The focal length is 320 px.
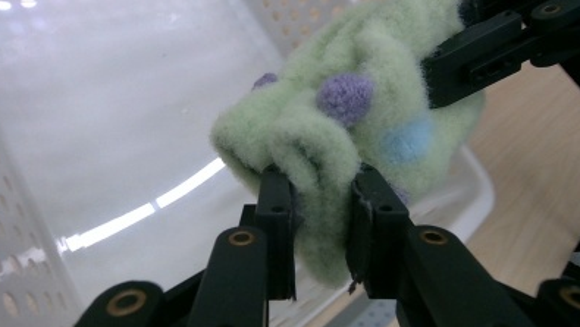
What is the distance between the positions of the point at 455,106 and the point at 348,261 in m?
0.07

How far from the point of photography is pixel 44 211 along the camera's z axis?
165 millimetres

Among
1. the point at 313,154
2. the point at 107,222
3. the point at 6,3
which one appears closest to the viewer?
the point at 313,154

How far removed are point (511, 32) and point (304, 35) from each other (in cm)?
16.3

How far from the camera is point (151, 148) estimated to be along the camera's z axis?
0.651 ft

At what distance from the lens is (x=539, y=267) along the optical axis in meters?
0.28

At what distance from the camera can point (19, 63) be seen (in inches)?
7.45

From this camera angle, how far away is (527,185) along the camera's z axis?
31.9 centimetres

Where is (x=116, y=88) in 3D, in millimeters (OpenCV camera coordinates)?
(-111, -48, 205)

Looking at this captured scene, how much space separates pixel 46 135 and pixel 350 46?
177mm

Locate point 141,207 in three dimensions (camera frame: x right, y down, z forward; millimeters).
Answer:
(-85, 25, 183)

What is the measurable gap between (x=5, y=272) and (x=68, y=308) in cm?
5.0

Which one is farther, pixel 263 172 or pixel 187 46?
pixel 187 46

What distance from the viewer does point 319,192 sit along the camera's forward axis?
92 millimetres

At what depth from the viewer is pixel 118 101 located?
0.20 metres

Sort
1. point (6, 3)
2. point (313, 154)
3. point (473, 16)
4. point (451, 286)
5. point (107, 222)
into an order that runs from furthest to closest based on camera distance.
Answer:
point (6, 3), point (107, 222), point (473, 16), point (313, 154), point (451, 286)

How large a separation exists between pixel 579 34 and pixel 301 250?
0.12 meters

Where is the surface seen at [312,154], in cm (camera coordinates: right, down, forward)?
(0.6, -0.2, 9.0)

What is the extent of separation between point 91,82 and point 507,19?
0.715 ft

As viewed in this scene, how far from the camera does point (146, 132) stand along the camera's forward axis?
0.20 meters

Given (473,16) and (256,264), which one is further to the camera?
(473,16)

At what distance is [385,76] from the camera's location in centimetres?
8.9
